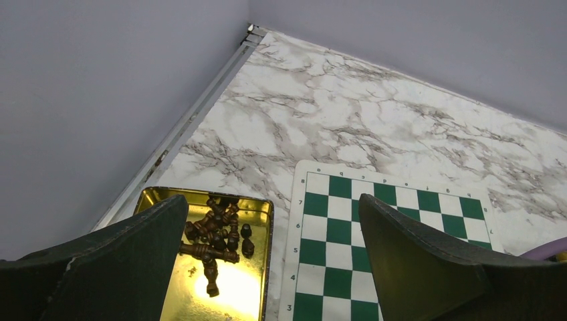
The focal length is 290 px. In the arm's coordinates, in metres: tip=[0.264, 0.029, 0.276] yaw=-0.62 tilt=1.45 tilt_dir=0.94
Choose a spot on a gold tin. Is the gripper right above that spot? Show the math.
Gold tin: at (239, 304)
Where the gripper would land: (254, 290)
Gap right in the picture ≈ -0.018 m
Gap up in the picture ≈ -0.016 m
Picture right, in the arm's axes = (cos(yaw), sin(yaw)) = (cos(-0.62), sin(-0.62)) = (0.814, -0.581)
Picture up, in the arm's axes = (-sin(yaw), cos(yaw)) = (0.581, 0.814)
Move = gap right × picture right + gap up × picture up = -0.018 × (0.814, -0.581) + (-0.016) × (0.581, 0.814) = (-0.024, -0.003) m
New position = tip + move = (0.264, 0.029) + (-0.024, -0.003) = (0.240, 0.026) m
Length of the move = √((-0.024)² + (-0.003)²) = 0.024 m
Lined up (within 0.02 m)? 0.024 ≥ 0.02, so no
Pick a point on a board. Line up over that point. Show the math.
Board: at (327, 285)
Where the gripper would land: (254, 290)
Gap right in the picture ≈ 0.097 m
Gap up in the picture ≈ 0.009 m
Picture right, in the arm's axes = (cos(yaw), sin(yaw)) = (cos(-0.62), sin(-0.62)) = (0.814, -0.581)
Picture up, in the arm's axes = (-sin(yaw), cos(yaw)) = (0.581, 0.814)
Move = gap right × picture right + gap up × picture up = 0.097 × (0.814, -0.581) + 0.009 × (0.581, 0.814) = (0.084, -0.049) m
New position = tip + move = (0.264, 0.029) + (0.084, -0.049) = (0.348, -0.020) m
Length of the move = √(0.084² + (-0.049)²) = 0.097 m
Lined up before the move (within 0.02 m)? 0.097 ≥ 0.02, so no
